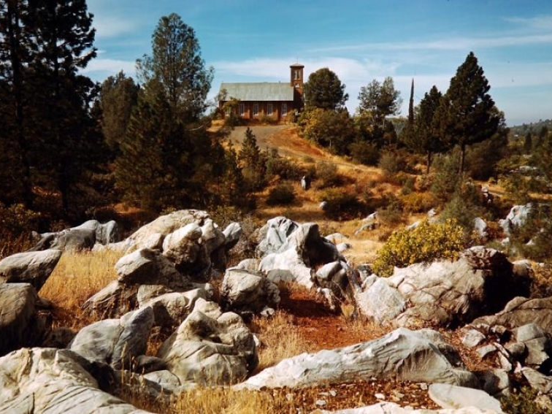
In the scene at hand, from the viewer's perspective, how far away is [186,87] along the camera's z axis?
108 feet

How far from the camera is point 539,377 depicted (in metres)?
7.30

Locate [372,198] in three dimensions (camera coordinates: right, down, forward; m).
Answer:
(10.14, -0.92, 39.85)

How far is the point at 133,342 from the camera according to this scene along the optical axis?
6.02 meters

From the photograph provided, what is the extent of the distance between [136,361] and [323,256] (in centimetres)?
978

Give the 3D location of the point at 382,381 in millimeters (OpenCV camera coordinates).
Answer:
(1663, 2713, 5910)

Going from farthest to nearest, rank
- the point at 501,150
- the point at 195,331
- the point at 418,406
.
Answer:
1. the point at 501,150
2. the point at 195,331
3. the point at 418,406

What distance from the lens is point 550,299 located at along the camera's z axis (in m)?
9.83

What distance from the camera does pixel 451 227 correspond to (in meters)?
12.5

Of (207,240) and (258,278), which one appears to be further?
(207,240)

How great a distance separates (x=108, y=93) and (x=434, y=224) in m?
45.8

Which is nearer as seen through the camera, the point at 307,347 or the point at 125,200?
the point at 307,347

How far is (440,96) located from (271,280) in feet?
141

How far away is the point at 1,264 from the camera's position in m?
8.09

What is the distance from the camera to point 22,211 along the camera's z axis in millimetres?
13921

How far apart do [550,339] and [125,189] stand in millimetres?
27696

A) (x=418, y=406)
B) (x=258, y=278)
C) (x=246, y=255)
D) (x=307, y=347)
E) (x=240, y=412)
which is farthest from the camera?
(x=246, y=255)

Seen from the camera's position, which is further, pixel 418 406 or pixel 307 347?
pixel 307 347

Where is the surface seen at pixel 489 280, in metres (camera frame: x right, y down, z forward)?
(5.74, 1.96, 10.23)

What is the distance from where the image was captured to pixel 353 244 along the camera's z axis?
27.2 metres

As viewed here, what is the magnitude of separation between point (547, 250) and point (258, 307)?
621 inches

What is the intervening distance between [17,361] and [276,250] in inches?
468

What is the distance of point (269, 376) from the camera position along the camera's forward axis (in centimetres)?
597
